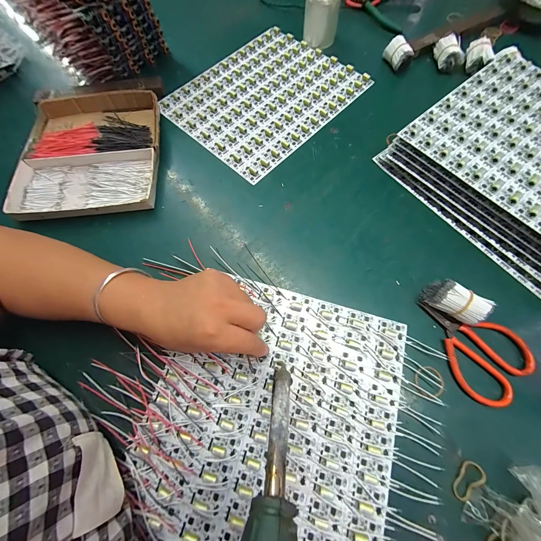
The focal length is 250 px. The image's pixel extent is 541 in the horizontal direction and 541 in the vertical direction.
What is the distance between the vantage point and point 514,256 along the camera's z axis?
0.944 ft

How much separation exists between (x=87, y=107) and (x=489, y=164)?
1.872 feet

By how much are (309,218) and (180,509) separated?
33.2 centimetres

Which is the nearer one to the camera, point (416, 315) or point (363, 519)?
point (363, 519)

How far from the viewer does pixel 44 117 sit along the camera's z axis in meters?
0.394

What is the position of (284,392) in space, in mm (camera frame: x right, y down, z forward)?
(11, 99, 198)

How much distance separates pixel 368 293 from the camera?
11.48 inches

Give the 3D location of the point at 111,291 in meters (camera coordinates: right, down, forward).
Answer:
(-0.146, 0.019, 0.224)

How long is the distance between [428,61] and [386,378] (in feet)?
1.709

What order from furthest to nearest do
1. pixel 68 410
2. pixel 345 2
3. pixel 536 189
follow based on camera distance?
pixel 345 2 > pixel 536 189 > pixel 68 410

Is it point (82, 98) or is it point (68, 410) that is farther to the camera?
point (82, 98)

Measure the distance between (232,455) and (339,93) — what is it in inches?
20.22

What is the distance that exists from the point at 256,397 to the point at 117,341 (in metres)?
0.176

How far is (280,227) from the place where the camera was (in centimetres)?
32.4

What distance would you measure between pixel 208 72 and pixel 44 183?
317mm

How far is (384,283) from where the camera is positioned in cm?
29.4

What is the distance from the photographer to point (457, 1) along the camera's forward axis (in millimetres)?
493

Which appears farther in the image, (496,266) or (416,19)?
(416,19)

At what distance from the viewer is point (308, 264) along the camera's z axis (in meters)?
0.306

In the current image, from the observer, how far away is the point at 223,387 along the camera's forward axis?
25.7 cm

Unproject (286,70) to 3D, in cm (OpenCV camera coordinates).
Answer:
(2.8, -34.4, 42.1)

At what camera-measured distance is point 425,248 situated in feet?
1.011

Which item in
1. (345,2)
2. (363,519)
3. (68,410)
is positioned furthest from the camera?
(345,2)
